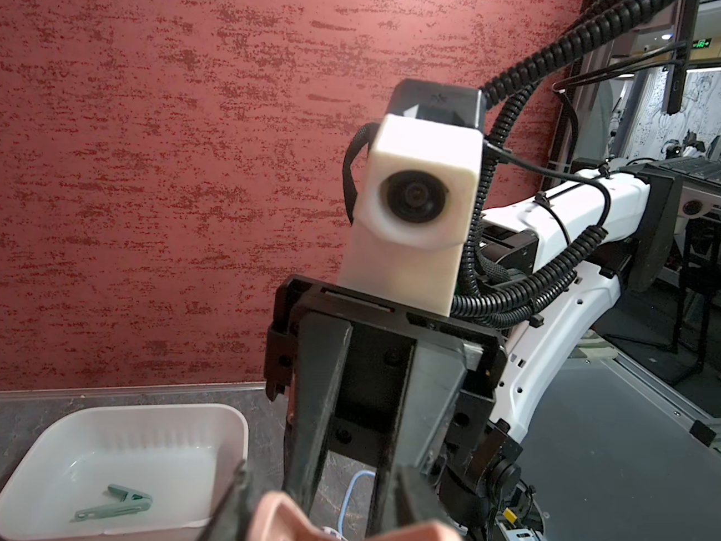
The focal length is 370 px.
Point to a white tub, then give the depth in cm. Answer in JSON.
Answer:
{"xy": [143, 410], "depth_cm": 47.2}

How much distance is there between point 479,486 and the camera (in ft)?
1.30

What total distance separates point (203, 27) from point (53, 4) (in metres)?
0.18

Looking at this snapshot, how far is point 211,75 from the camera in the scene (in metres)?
0.51

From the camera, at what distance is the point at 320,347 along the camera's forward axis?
0.452 ft

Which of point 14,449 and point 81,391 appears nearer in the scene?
point 14,449

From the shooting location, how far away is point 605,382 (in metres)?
0.78

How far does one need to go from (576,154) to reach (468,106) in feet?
2.07

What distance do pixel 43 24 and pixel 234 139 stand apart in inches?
10.41

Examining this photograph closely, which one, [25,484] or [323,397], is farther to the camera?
[25,484]

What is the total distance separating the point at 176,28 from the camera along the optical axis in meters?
0.48

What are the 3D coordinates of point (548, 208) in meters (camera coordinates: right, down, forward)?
(0.168, -0.053, 0.358)

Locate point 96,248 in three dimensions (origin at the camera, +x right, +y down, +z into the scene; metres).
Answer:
(-0.421, -0.033, 0.557)

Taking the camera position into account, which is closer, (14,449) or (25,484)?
(25,484)

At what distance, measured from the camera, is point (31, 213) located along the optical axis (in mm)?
516

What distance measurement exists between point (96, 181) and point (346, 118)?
1.268 ft

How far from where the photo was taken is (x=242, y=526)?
73mm

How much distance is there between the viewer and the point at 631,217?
39.7 cm

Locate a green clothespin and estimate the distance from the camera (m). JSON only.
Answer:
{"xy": [125, 505], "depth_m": 0.411}
